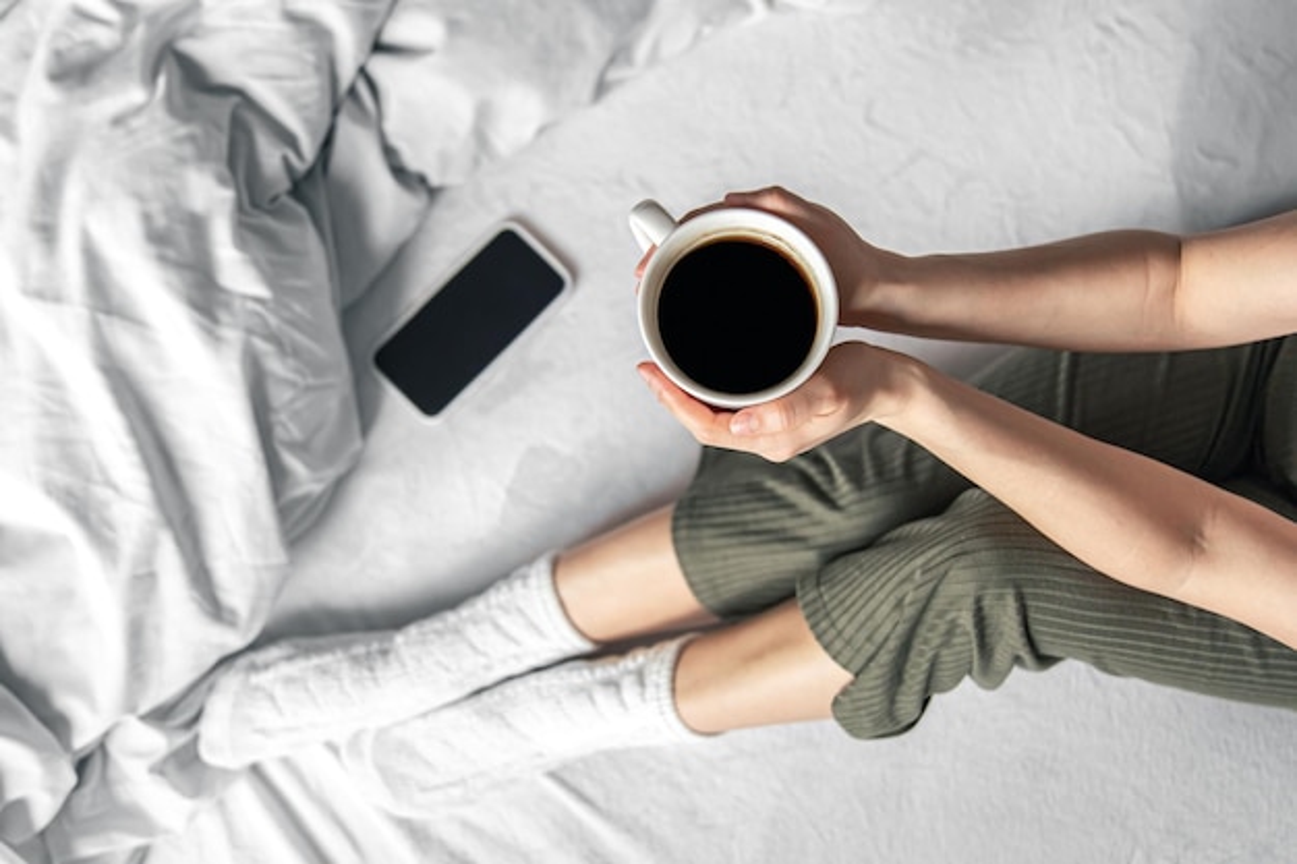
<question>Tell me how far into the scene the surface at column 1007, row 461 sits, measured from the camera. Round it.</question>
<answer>I'd say 103 centimeters.</answer>
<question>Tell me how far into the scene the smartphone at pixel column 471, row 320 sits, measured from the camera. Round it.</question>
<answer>I'd say 134 centimeters.</answer>
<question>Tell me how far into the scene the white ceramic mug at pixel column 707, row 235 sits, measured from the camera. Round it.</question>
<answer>I'd say 94 centimeters.</answer>
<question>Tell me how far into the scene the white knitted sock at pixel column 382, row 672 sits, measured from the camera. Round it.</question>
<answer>I'd say 130 centimeters.</answer>
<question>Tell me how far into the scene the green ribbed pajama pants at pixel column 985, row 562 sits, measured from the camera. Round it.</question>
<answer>I'd say 110 centimeters.</answer>
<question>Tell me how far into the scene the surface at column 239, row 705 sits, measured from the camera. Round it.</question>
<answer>I'd say 128 centimeters.</answer>
